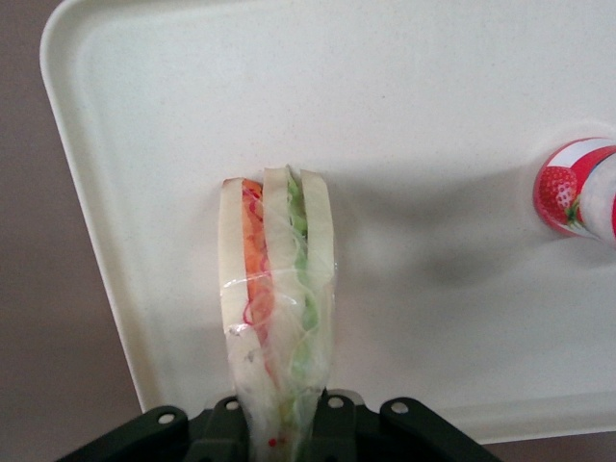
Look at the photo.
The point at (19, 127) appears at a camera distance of 191 millimeters.
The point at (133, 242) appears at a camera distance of 202 millimeters.
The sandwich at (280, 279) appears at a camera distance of 128 millimeters.
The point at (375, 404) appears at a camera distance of 229 millimeters.
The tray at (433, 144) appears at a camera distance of 190 millimeters.
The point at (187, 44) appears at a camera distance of 178 millimeters.
